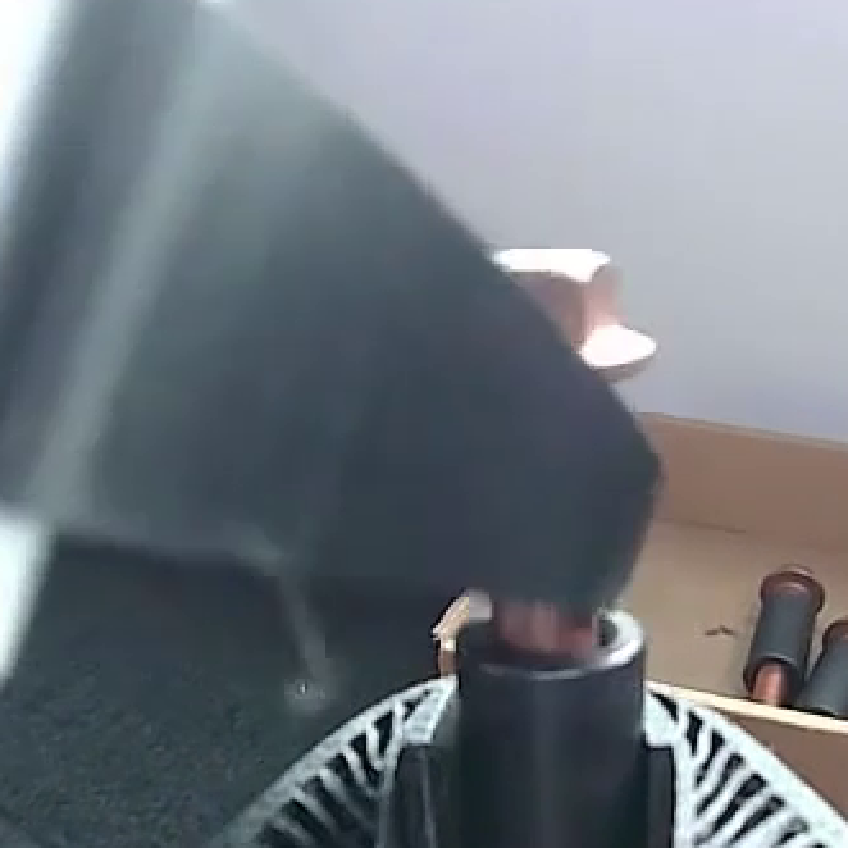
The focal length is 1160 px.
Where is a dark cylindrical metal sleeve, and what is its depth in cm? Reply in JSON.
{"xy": [549, 739], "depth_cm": 11.4}
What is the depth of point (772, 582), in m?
0.367
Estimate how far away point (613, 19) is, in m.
0.448
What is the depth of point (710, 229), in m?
0.469
